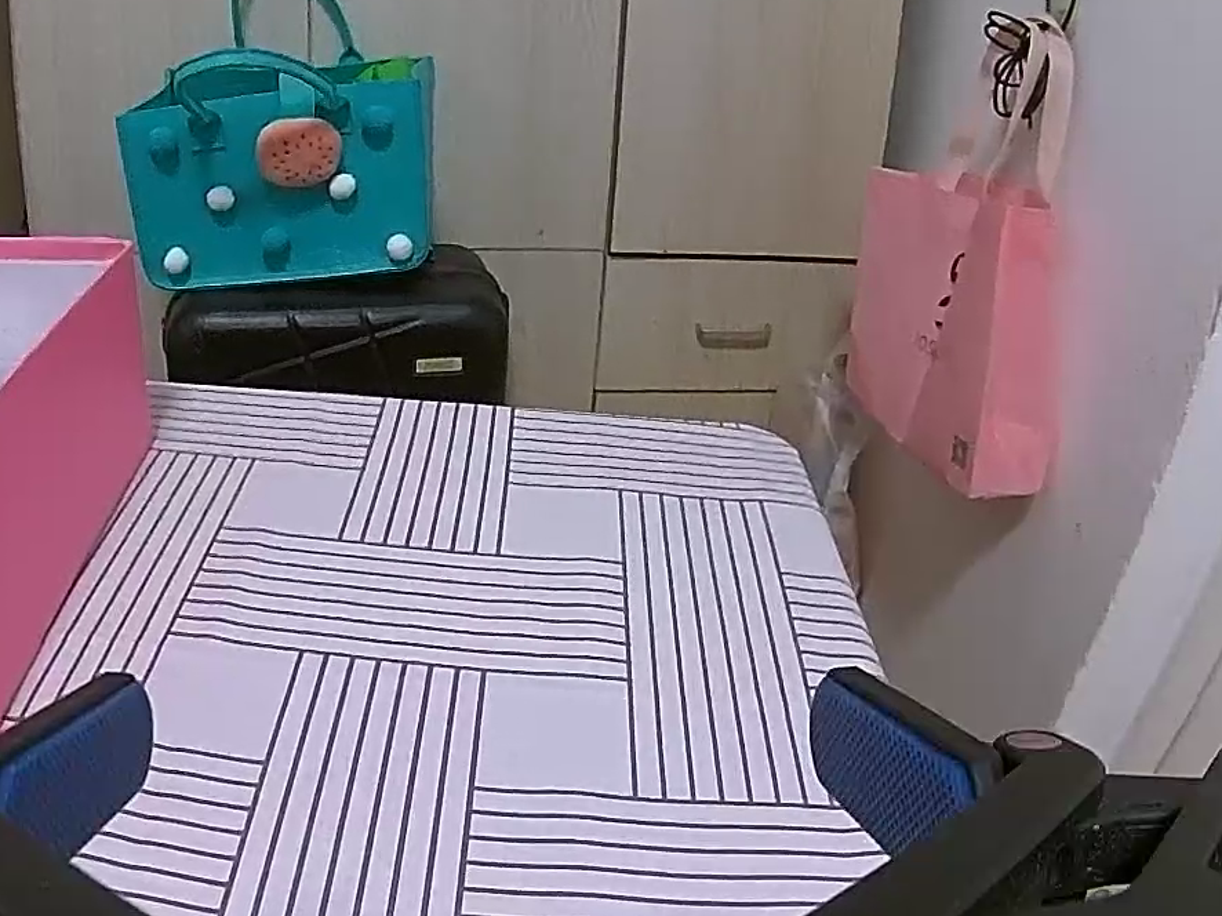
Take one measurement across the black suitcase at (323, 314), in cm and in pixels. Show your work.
True size: about 35.9 cm
Opposite edges: (168, 305), (508, 326)
Size in the image = sqrt((508 - 168)^2 + (326 - 305)^2) = 341 px
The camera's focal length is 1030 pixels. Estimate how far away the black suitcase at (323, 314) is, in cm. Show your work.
Depth = focal length * true size / size in the image = 1030 * 35.9 / 341 = 108.4 cm
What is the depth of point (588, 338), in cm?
132.4
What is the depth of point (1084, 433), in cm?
78.7
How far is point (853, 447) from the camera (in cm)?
125.3
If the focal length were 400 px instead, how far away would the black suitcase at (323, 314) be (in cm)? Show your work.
Depth = focal length * true size / size in the image = 400 * 35.9 / 341 = 42.1 cm
